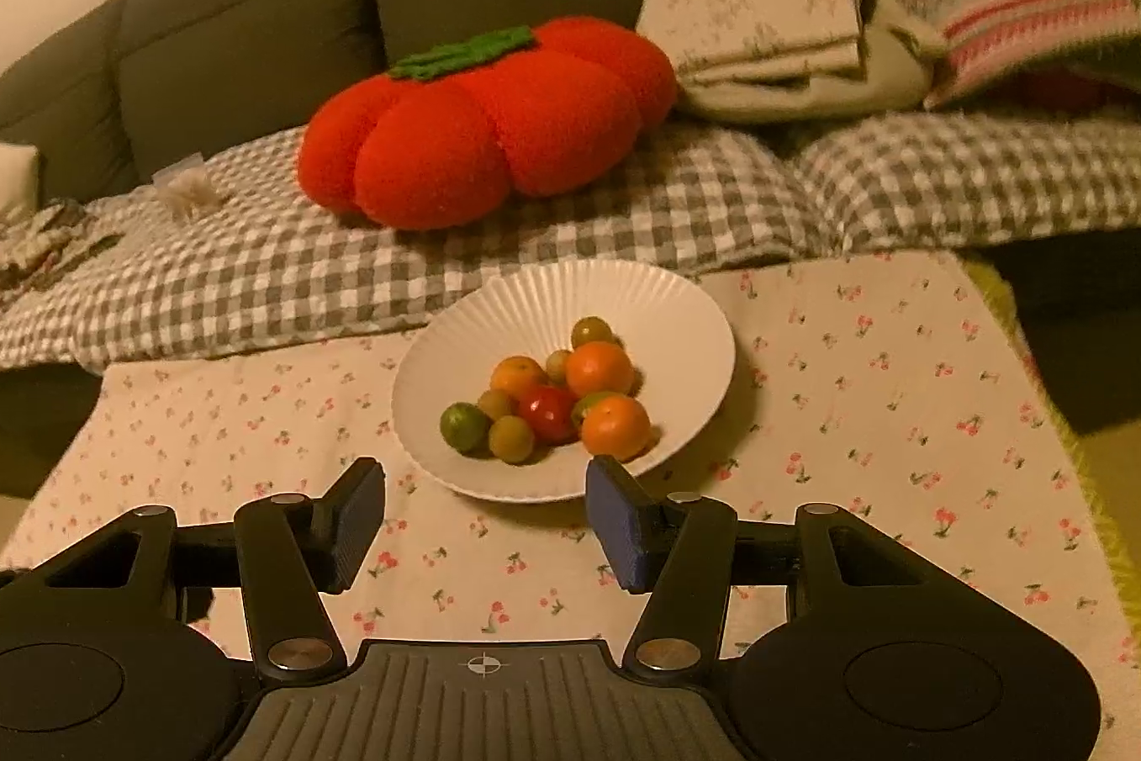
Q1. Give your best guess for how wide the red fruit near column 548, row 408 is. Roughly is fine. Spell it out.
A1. three centimetres

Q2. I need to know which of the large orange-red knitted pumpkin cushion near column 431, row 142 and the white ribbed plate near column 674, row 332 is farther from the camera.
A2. the large orange-red knitted pumpkin cushion

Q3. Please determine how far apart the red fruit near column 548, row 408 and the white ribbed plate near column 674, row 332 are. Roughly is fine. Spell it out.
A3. ten centimetres

